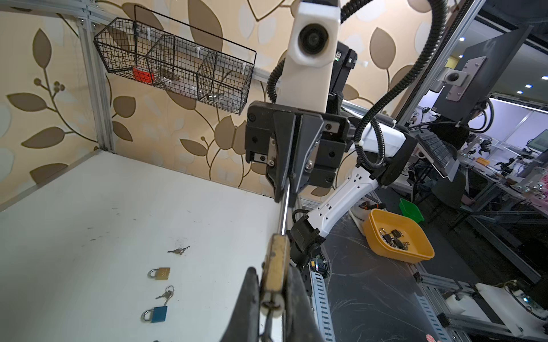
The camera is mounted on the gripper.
| range to pixel (294, 147) | 14.9 cm |
| pixel (294, 147) / pixel (491, 241) distance | 360.9 cm |
| excess range of pixel (491, 241) relative to pixel (110, 111) | 167.2 cm |
| pixel (336, 85) ↔ pixel (110, 111) distance | 83.6 cm |
